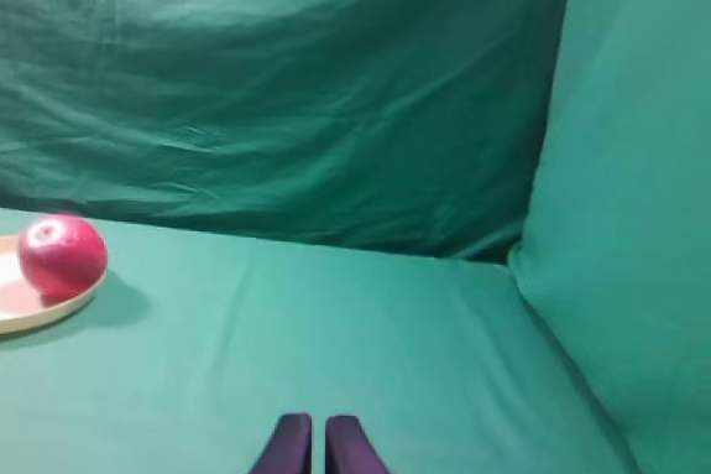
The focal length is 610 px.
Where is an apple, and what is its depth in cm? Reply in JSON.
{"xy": [61, 248], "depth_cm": 55.9}
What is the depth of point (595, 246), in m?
0.528
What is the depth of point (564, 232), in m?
0.597
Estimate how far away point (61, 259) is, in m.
0.558
